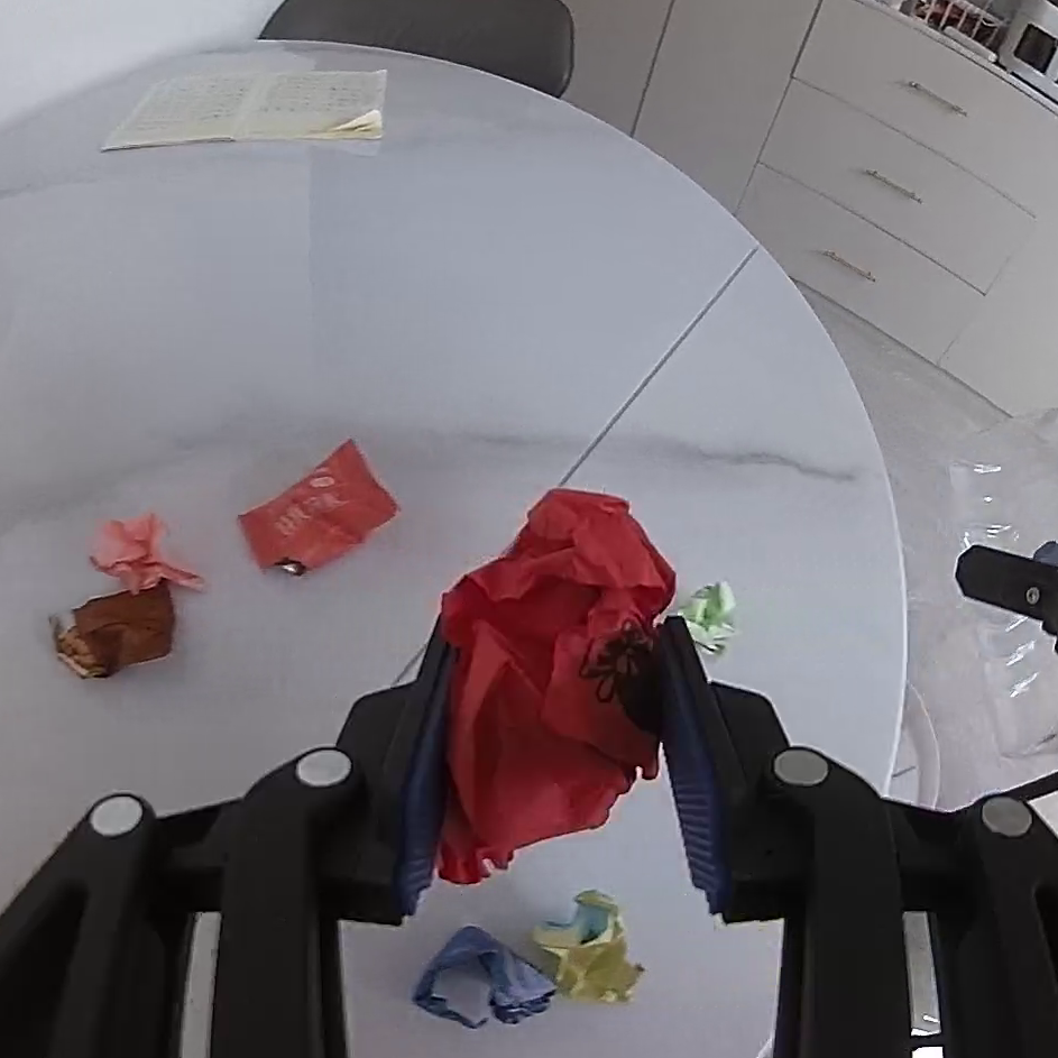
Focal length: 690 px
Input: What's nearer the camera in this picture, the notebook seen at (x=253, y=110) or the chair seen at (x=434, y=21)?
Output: notebook
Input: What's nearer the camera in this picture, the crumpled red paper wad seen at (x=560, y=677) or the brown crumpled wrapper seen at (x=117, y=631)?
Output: crumpled red paper wad
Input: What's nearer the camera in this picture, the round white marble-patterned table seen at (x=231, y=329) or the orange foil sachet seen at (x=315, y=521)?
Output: orange foil sachet
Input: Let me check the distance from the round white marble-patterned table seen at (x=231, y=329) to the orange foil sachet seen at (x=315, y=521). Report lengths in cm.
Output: 17.9
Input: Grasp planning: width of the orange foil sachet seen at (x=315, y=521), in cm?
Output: 4.3
